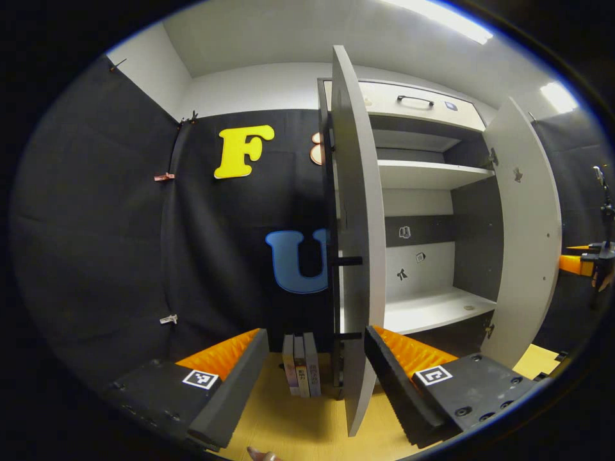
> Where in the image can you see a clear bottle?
clear bottle not visible
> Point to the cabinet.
(422, 102)
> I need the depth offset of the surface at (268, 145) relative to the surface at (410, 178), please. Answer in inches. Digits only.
13.6
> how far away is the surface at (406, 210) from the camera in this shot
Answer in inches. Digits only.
26.8
